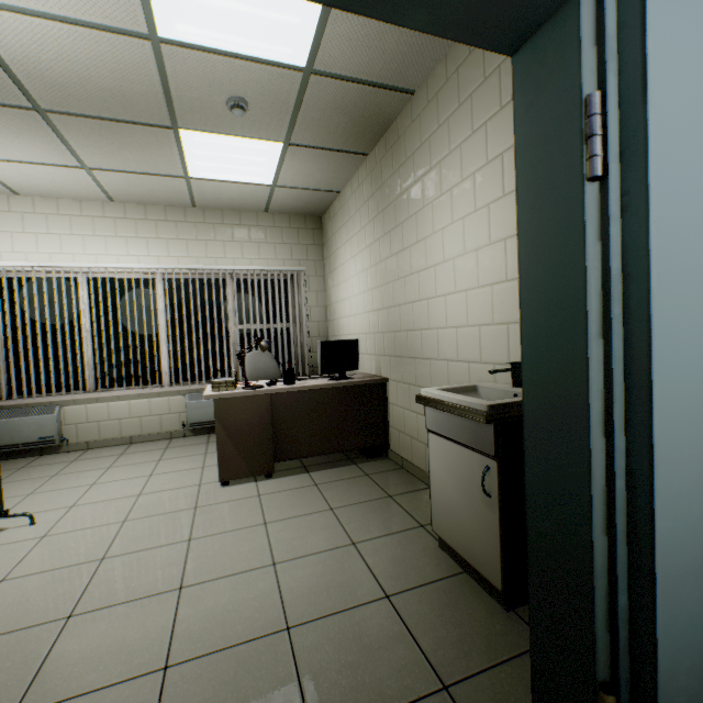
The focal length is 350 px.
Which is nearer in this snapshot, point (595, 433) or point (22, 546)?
point (595, 433)

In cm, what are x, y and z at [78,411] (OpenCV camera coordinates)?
(-362, 79, 466)

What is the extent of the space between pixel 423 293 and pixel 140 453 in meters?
3.98

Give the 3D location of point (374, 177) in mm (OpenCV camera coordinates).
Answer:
(240, -1856, 3748)

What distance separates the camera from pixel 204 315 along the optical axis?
17.5 ft

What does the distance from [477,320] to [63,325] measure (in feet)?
17.4

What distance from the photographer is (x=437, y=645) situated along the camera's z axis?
148 cm

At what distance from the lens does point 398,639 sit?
1520 millimetres

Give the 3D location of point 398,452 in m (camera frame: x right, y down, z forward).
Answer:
(0.48, 1.03, 3.60)

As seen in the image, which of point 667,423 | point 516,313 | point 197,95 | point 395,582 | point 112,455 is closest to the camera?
point 667,423

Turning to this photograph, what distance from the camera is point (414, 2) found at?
80 centimetres

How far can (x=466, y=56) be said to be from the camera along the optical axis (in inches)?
90.4

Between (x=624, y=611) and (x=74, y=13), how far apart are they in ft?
12.0

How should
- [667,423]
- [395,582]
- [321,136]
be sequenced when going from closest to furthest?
[667,423] → [395,582] → [321,136]

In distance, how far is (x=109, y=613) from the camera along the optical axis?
1.75 m

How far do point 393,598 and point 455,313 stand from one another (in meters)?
1.80

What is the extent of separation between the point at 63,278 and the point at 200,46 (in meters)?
3.62

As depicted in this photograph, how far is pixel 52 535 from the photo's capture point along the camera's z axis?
2531 mm

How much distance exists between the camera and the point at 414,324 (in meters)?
3.13

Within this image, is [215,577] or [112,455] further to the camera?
[112,455]

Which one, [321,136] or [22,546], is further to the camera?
[321,136]

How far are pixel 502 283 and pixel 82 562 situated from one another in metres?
3.10

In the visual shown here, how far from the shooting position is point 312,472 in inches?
137
